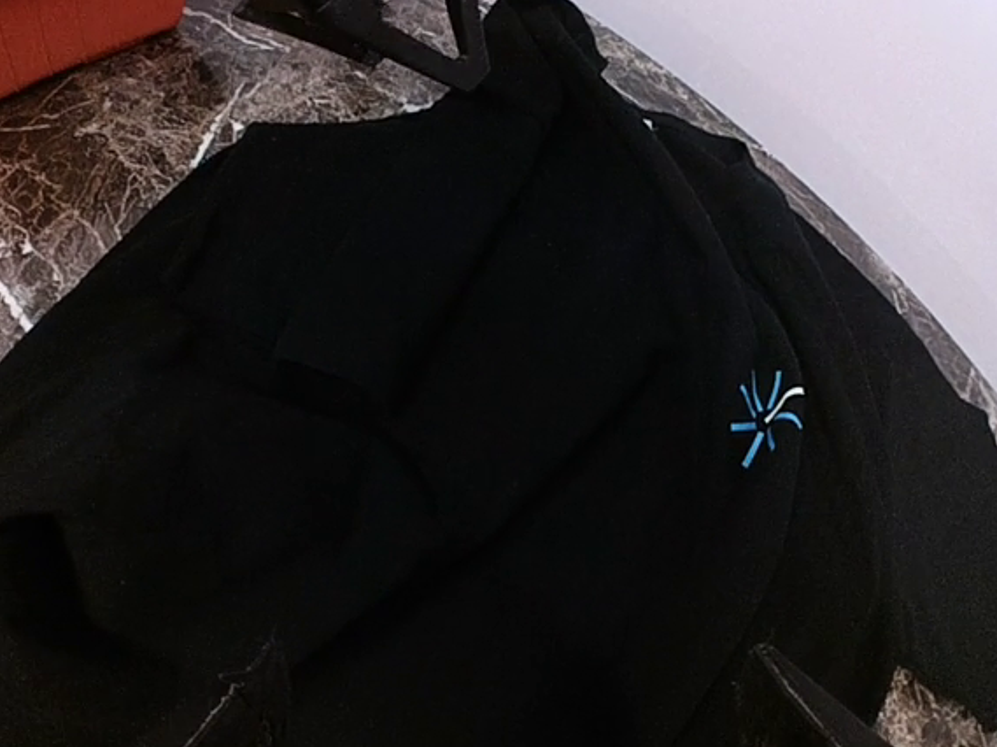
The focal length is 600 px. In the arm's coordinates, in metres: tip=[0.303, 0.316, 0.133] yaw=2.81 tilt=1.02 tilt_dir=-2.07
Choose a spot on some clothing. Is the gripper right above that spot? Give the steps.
Clothing: at (487, 404)
Going straight down, the gripper lands at: (430, 695)
Error right in the image: about 0.018 m
Error up in the image: about 0.118 m
Image right, in the arm's axes = (cos(yaw), sin(yaw)) = (cos(2.81), sin(2.81)) = (-0.946, 0.326)
Image up, in the arm's axes = (-sin(yaw), cos(yaw)) = (-0.326, -0.946)
Move = error right * image right + error up * image up = 0.018 * (-0.946, 0.326) + 0.118 * (-0.326, -0.946) = (-0.055, -0.106) m
New position = tip + move = (0.303, 0.316) + (-0.055, -0.106) = (0.248, 0.210) m
Length of the move = sqrt((-0.055)^2 + (-0.106)^2) = 0.119 m
Lined up (within 0.02 m)? 0.119 >= 0.02, so no
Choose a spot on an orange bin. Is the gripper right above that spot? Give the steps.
Orange bin: at (44, 18)
Going straight down, the gripper lands at: (430, 695)
Error right in the image: about -0.278 m
Error up in the image: about 0.307 m
Image right, in the arm's axes = (cos(yaw), sin(yaw)) = (cos(2.81), sin(2.81)) = (-0.946, 0.326)
Image up, in the arm's axes = (-sin(yaw), cos(yaw)) = (-0.326, -0.946)
Move = error right * image right + error up * image up = -0.278 * (-0.946, 0.326) + 0.307 * (-0.326, -0.946) = (0.163, -0.381) m
New position = tip + move = (0.303, 0.316) + (0.163, -0.381) = (0.466, -0.065) m
Length of the move = sqrt(0.163^2 + (-0.381)^2) = 0.414 m
Lined up (within 0.02 m)? 0.414 >= 0.02, so no
